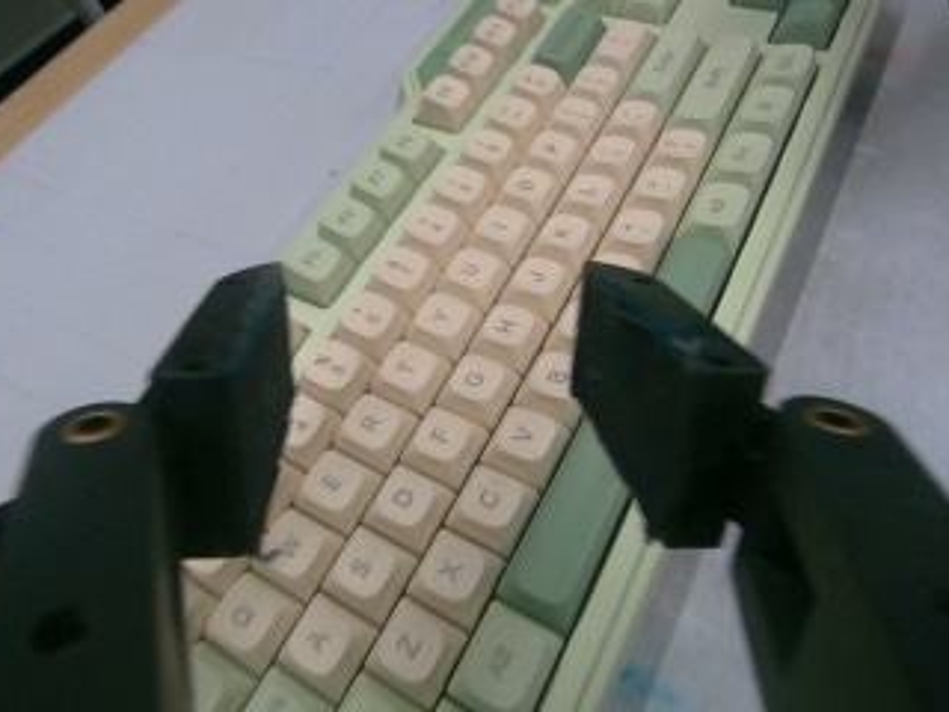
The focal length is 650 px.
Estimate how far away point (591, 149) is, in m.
0.216
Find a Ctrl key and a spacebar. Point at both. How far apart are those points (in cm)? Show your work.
Ctrl key: at (517, 645), depth ≈ 13.7 cm
Spacebar: at (559, 556), depth ≈ 14.5 cm
Offset across the image ≈ 2.0 cm
Depth offset = 14.5 − 13.7 = 0.8 cm
Distance = √(offset across the image² + depth offset²) = √(2.0² + 0.8²) = 2.2 cm
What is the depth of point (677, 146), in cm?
20.4
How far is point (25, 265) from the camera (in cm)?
29.6
